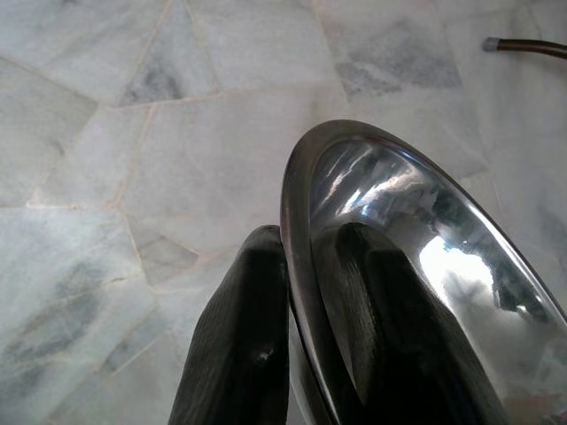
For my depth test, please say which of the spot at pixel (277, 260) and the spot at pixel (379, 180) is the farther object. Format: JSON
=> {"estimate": "spot at pixel (379, 180)"}
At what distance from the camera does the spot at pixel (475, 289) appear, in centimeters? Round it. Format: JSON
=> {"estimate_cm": 20}
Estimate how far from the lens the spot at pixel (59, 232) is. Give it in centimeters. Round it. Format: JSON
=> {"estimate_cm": 64}
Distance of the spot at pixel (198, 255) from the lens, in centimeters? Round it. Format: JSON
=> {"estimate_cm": 67}
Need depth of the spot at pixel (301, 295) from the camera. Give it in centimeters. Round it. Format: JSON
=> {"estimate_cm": 8}
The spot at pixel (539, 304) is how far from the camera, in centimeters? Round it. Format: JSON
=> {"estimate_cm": 19}
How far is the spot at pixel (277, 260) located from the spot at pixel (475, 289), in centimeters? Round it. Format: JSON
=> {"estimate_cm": 17}
